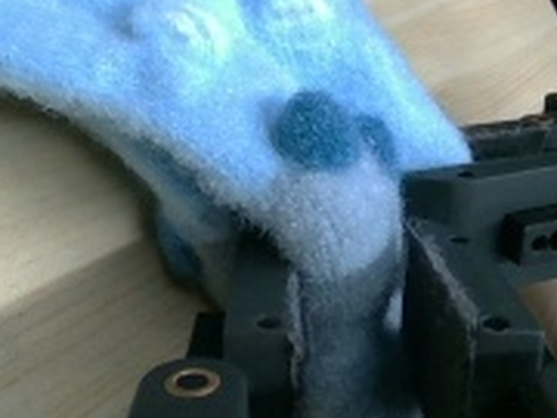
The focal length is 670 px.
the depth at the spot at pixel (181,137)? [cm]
Roughly 9.5 cm.
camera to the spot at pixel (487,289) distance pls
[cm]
7.6 cm or so.
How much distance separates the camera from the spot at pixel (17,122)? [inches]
Roughly 4.0 in from the viewpoint.
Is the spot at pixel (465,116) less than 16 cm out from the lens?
No.
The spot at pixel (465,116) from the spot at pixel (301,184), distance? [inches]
6.2 in or so.
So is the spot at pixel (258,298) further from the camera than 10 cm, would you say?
No.
